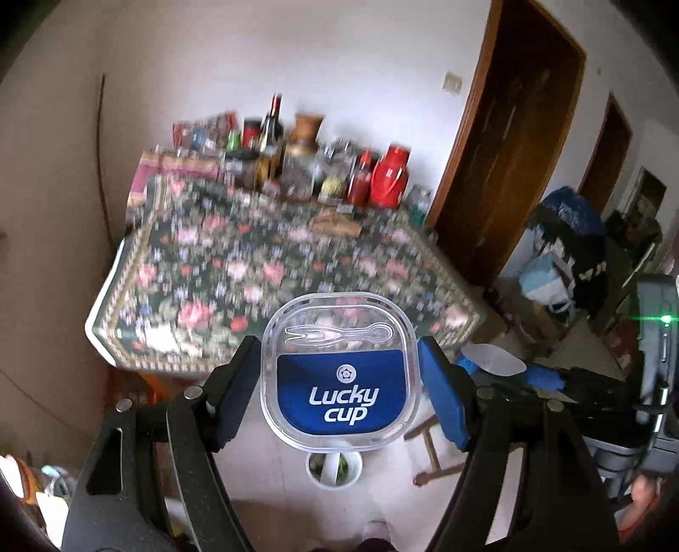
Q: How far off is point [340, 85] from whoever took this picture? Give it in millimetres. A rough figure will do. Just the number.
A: 772
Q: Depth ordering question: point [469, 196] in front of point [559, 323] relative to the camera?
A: No
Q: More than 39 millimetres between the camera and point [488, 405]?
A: Yes
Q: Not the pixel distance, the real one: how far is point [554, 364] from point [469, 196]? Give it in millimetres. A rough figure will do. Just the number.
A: 1425
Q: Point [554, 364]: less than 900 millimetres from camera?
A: No
